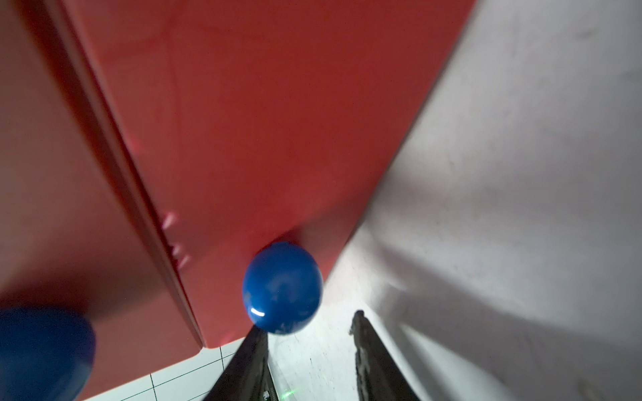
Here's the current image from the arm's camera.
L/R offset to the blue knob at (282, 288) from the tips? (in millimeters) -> 11 millimeters to the left
